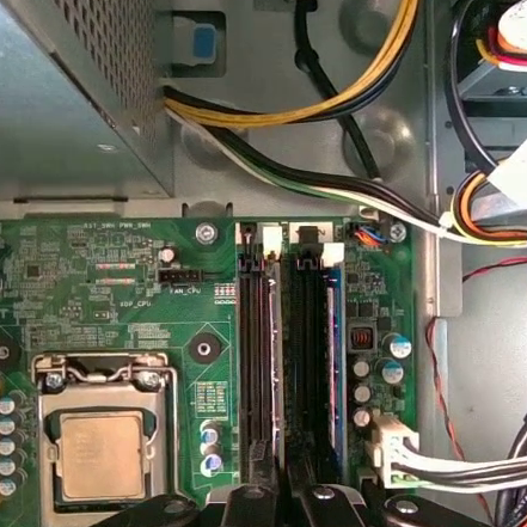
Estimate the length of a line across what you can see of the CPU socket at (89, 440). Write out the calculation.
Real span ≈ 5.0 cm
Edges: (38, 443), (176, 436)
Span in pixels = √((176 - 38)² + (443 - 436)²) = 138 px
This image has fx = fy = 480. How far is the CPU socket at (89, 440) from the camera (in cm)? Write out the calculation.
Depth = focal length · real span / span in pixels = 480 · 5.0 / 138 = 17.4 cm
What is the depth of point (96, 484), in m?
0.173
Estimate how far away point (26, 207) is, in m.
0.183
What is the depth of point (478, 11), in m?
0.141
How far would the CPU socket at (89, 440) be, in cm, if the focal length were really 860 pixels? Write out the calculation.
Depth = focal length · real span / span in pixels = 860 · 5.0 / 138 = 31.2 cm
